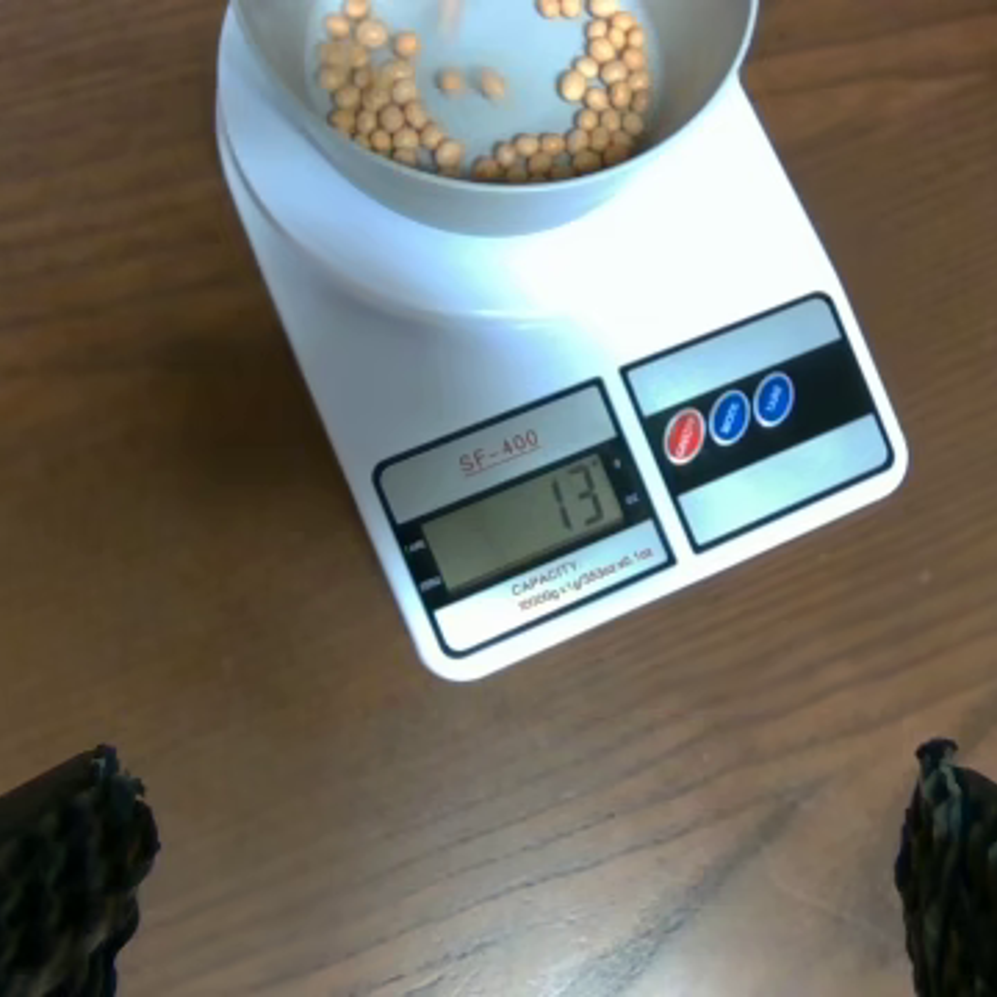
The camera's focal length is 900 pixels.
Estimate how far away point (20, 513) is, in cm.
24.2
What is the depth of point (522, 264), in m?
0.232
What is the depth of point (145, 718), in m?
0.236
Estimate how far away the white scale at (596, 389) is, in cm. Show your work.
True span ≈ 15.0 cm
Edges: (303, 368), (782, 172)
Span in the image = √((782 − 303)² + (368 − 172)²) = 518 px
Distance = focal length × true span / span in the image = 900 × 15.0 / 518 = 26.1 cm
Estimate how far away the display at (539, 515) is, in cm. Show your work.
True span ≈ 5.1 cm
Edges: (434, 561), (610, 486)
Span in the image = √((610 − 434)² + (561 − 486)²) = 191 px
Distance = focal length × true span / span in the image = 900 × 5.1 / 191 = 24.0 cm
